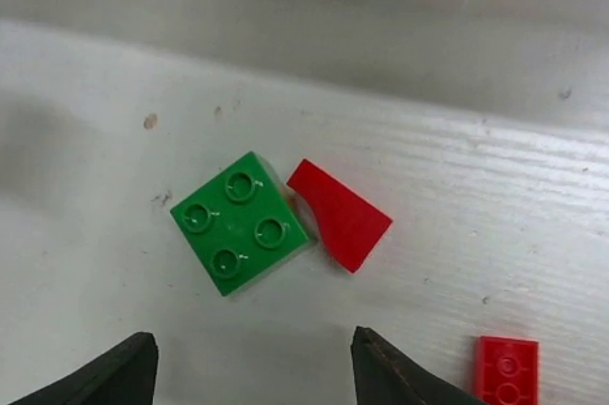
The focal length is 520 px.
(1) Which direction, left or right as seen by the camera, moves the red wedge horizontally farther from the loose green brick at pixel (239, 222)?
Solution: right
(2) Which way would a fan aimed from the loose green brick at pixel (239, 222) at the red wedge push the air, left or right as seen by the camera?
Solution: right
